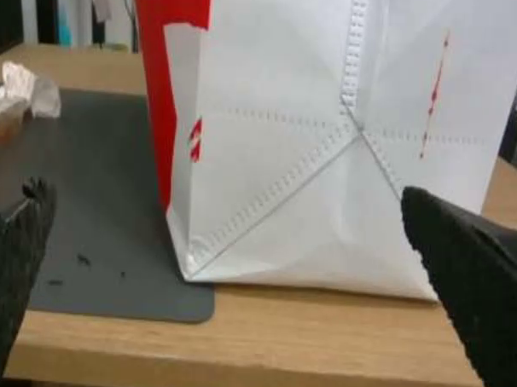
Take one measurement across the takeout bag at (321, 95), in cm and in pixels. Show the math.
Actual span ≈ 24.4 cm
Endpoints: (147, 95), (514, 95)
Apparent span = 514 − 147 = 367 px
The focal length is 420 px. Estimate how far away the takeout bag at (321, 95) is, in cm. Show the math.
Distance = focal length × actual span / apparent span = 420 × 24.4 / 367 = 27.9 cm
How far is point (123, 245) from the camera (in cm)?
33.4
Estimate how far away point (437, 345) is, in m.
0.282
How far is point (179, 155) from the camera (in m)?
0.292
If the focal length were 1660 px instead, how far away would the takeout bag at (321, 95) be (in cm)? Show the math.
Distance = focal length × actual span / apparent span = 1660 × 24.4 / 367 = 110.4 cm
